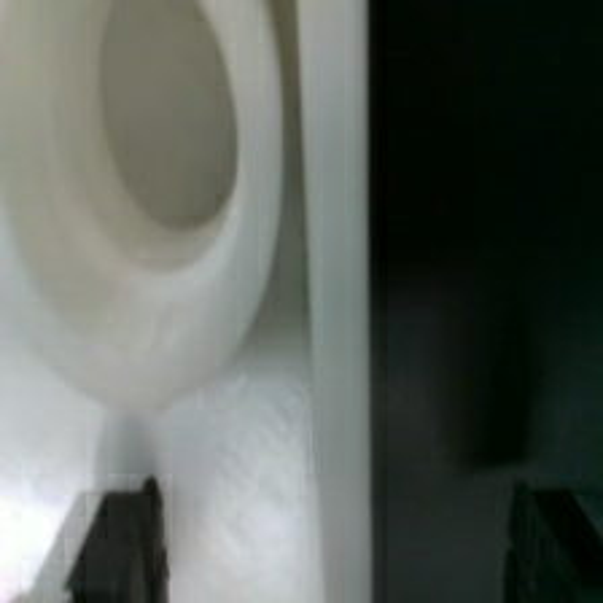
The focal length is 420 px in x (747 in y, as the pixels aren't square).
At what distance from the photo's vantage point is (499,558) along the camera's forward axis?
104 mm

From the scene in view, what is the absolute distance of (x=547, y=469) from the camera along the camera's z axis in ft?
0.325

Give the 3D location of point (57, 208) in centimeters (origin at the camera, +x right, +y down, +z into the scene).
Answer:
(-4.3, -0.9, 7.4)

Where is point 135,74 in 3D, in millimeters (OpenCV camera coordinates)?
(-31, -23, 77)

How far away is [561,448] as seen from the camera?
98mm

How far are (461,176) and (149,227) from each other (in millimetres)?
61

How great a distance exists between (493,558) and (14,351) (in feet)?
0.360

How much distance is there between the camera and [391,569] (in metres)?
0.103

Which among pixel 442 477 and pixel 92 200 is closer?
pixel 92 200

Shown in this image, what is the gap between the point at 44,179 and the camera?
0.240ft

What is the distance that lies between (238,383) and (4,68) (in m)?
0.051

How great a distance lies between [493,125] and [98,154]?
0.244 feet

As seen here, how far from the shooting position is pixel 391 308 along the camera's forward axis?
0.089 metres

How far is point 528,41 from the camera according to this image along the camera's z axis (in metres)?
0.079

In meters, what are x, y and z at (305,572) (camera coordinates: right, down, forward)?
(0.000, 0.036, 0.100)

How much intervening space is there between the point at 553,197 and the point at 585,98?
0.012 metres

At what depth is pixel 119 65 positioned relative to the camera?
0.253 feet

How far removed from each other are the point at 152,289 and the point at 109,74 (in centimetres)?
2.3

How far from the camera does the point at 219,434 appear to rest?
9.2cm
